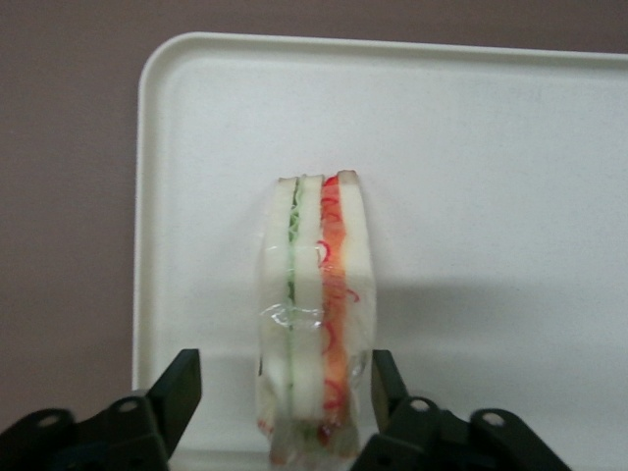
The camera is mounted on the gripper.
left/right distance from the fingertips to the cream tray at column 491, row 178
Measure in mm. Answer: 117 millimeters right
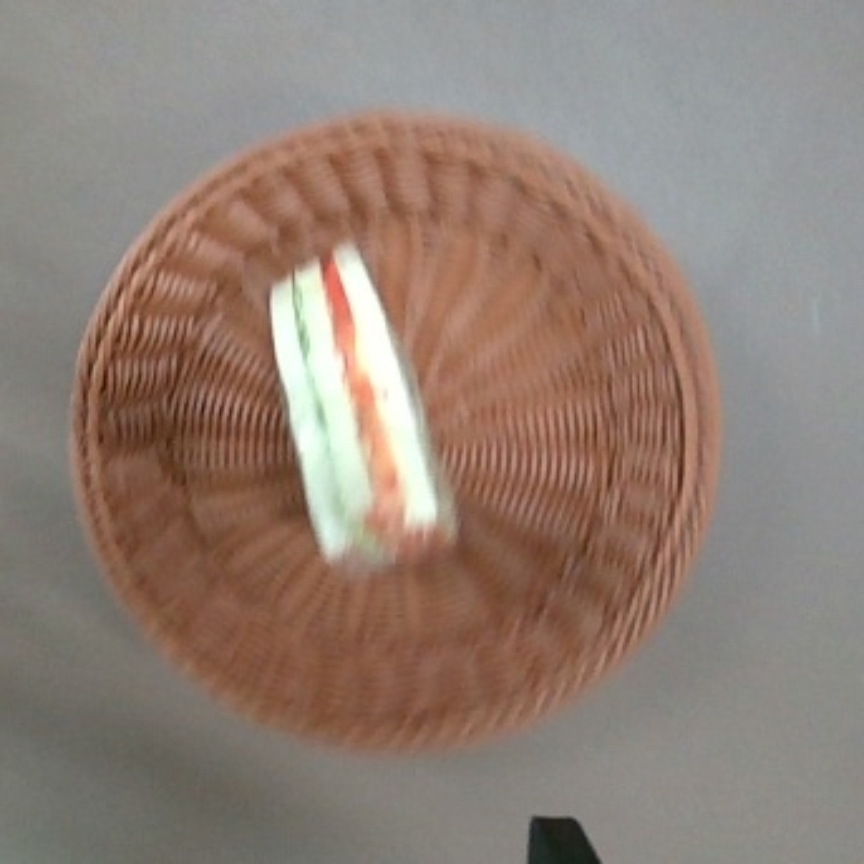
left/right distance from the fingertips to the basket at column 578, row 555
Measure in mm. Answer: 141 millimeters right
